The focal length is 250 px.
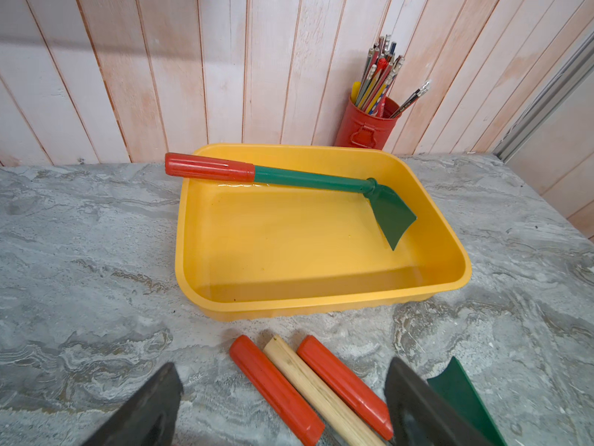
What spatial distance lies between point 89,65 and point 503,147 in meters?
0.885

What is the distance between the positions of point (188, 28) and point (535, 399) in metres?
0.617

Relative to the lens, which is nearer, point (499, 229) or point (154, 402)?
point (154, 402)

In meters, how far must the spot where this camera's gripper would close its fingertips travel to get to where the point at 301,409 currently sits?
0.176

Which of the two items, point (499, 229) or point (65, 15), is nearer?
point (65, 15)

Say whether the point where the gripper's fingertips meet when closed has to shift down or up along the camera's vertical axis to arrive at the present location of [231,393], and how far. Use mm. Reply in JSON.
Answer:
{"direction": "down", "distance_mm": 109}

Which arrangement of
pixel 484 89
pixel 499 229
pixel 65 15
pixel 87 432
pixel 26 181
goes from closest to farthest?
pixel 87 432 → pixel 65 15 → pixel 26 181 → pixel 499 229 → pixel 484 89

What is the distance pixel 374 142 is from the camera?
443 millimetres

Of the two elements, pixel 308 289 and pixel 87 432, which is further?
pixel 308 289

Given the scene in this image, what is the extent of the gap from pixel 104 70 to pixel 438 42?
0.531 metres

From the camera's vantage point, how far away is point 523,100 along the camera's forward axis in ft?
1.976

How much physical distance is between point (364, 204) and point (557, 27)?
0.473 m

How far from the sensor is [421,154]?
2.030 feet

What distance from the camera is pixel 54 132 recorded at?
0.365m

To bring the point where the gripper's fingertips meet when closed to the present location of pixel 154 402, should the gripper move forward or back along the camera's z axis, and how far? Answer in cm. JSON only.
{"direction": "back", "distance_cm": 2.2}

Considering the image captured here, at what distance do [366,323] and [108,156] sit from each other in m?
0.481

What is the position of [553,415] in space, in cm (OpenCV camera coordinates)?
(29.4, 20.6, 30.0)

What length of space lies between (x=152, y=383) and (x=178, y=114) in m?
0.422

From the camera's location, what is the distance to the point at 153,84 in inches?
14.46

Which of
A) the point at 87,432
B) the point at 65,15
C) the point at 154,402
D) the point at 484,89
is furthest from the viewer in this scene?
the point at 484,89

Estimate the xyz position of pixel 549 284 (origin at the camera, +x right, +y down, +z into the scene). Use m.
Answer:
(0.406, 0.093, 0.426)

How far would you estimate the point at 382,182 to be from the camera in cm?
43.7

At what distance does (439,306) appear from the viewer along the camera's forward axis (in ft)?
1.171

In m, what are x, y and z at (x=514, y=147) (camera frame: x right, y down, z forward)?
(0.552, -0.179, 0.675)

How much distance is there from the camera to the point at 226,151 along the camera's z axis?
1.200ft

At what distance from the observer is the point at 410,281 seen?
369 millimetres

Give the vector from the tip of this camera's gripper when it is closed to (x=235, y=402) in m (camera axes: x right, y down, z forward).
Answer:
(-0.056, 0.115, 0.148)
